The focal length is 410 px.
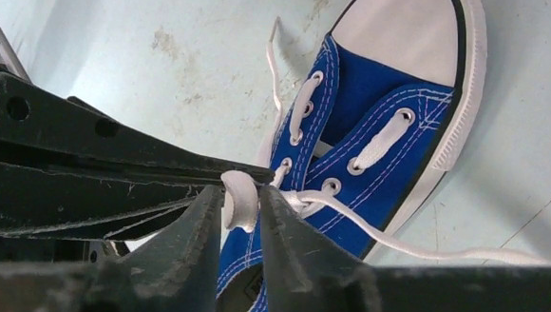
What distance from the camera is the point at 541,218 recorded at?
0.208 metres

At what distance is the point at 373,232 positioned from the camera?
0.213m

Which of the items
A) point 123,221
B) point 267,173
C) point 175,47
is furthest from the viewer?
point 175,47

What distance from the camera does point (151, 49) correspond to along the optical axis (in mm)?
351

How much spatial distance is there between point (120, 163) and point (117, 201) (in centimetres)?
1.4

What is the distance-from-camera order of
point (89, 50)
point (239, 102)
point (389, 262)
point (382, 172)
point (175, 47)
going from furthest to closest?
point (89, 50)
point (175, 47)
point (239, 102)
point (389, 262)
point (382, 172)

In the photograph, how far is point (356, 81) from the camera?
8.24 inches

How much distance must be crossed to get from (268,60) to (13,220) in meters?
0.204

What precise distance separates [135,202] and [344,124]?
0.365 ft

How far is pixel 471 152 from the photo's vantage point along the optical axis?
22.3 centimetres

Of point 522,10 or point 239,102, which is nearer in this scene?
point 522,10

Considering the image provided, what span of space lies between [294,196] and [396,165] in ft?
0.174

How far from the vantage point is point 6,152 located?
125mm

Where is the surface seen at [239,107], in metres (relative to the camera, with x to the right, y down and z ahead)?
(-0.027, -0.036, 0.301)

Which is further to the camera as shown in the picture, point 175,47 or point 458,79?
point 175,47

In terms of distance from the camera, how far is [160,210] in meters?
0.158

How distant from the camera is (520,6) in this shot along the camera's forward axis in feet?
0.690

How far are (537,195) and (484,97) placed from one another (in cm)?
5.4

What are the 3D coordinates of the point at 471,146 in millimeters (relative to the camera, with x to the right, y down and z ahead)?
(102, -5, 223)

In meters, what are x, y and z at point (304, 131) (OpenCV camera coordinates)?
(0.015, -0.013, 0.215)

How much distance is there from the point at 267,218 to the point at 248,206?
41mm

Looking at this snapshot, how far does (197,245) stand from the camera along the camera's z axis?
8.9cm

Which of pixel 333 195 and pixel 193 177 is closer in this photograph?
pixel 193 177
